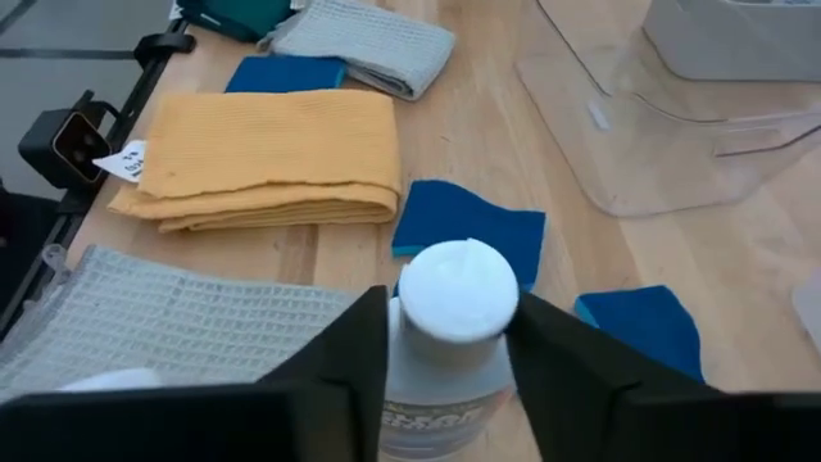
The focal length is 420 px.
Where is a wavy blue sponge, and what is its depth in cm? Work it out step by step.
Position in the image: (445, 213)
Edges: (401, 214), (541, 249)
Apparent size = √((541 - 401)² + (249 - 214)²) = 144 px
Actual size ≈ 10.5 cm
Distance from the camera = focal length × actual size / apparent size = 420 × 10.5 / 144 = 30.6 cm
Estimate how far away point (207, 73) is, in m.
0.437
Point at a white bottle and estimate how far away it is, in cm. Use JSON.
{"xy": [449, 386], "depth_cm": 10.7}
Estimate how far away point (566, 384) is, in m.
0.073
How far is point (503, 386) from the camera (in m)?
0.113
